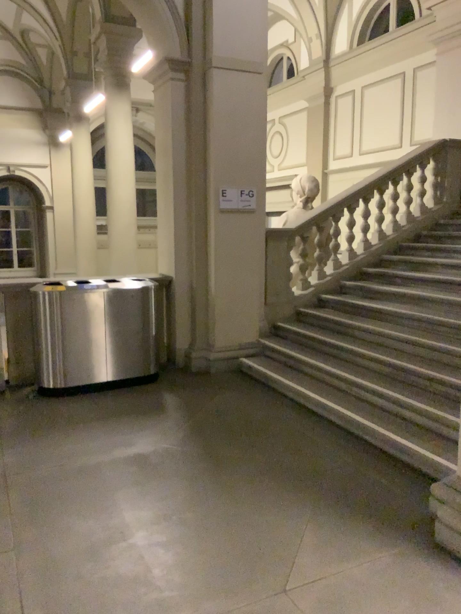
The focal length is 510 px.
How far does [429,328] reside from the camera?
471cm

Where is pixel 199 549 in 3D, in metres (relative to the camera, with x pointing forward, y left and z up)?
(2.46, 0.14, -1.19)

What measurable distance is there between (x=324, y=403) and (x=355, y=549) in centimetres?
170

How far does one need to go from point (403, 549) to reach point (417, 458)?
0.79 m

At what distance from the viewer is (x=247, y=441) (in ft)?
12.1

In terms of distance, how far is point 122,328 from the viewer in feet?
16.0

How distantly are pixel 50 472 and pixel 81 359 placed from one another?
5.37 feet

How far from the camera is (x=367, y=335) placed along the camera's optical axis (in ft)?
16.4

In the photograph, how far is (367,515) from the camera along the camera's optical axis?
2.74m

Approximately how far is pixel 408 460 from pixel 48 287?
128 inches

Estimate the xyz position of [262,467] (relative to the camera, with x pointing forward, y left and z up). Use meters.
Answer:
(3.30, -0.21, -1.08)

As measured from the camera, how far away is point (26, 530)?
103 inches

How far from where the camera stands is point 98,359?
4824mm

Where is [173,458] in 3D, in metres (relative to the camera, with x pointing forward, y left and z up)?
(3.42, 0.38, -1.05)

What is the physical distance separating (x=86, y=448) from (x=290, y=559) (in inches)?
68.7

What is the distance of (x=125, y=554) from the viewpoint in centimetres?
243

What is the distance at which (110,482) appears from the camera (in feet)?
10.2

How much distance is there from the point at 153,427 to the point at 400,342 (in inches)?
91.3
